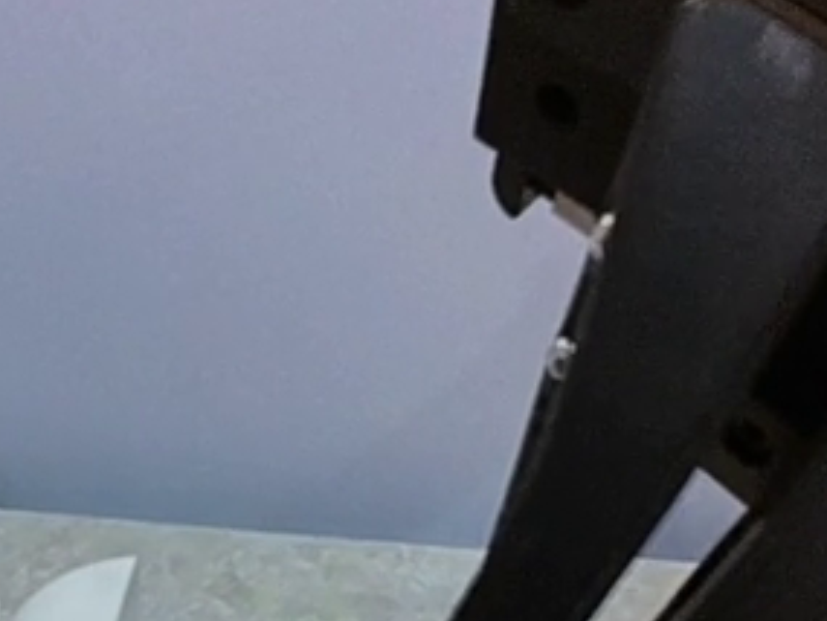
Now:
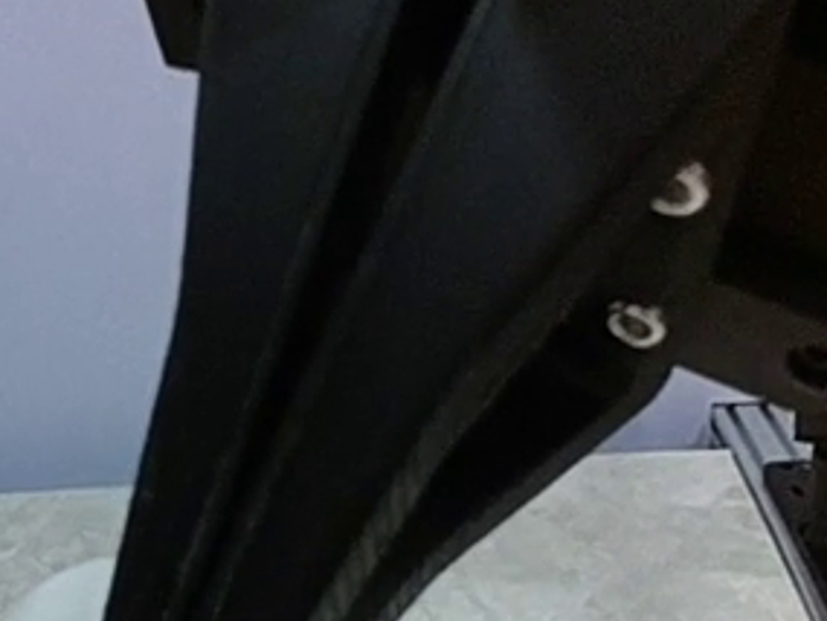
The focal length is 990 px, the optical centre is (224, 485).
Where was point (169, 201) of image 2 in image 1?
[254, 250]
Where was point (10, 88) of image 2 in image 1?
[112, 114]
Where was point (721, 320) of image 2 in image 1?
moved
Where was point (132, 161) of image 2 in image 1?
[223, 204]
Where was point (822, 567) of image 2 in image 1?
out of view
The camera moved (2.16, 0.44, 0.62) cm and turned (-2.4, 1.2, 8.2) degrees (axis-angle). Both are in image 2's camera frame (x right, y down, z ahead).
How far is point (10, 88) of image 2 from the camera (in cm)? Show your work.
Same point in image 1: (112, 114)
Lens distortion: too large to triangulate
Depth: about 73.9 cm
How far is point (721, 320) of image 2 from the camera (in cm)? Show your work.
Same point in image 1: it moved, so can't triangulate
Depth: about 10.1 cm
